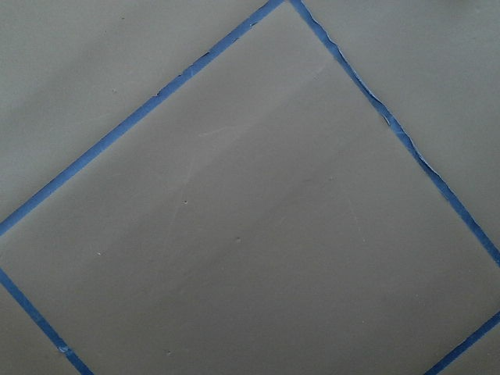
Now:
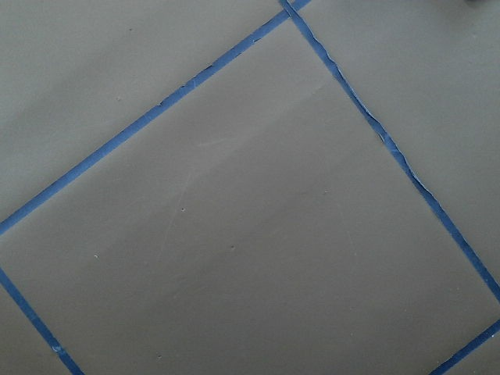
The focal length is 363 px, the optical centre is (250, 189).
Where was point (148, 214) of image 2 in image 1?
[150, 208]
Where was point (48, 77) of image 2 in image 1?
[40, 72]
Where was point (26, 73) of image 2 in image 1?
[18, 69]
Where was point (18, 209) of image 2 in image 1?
[16, 209]
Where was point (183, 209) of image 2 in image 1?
[186, 202]
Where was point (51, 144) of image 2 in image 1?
[47, 141]
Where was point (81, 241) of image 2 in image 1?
[83, 238]
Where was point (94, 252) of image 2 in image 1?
[97, 250]
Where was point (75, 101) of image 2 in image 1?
[69, 95]
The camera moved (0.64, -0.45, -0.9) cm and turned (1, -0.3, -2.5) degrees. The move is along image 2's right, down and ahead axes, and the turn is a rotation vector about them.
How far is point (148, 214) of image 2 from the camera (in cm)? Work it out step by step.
Match in image 1: (150, 208)
Lens distortion: small
Without the rotation = (150, 208) rotated by (-1, 0.3, 2.5) degrees = (151, 210)
Disparity in y = 210 - 214 = -4 px, too small to triangulate
Estimated depth ≈ 38.4 cm
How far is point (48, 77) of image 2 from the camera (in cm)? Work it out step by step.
Match in image 1: (40, 72)
Lens distortion: small
Without the rotation = (40, 72) rotated by (-1, 0.3, 2.5) degrees = (49, 70)
Disparity in y = 70 - 77 = -7 px, too small to triangulate
Estimated depth ≈ 38.5 cm
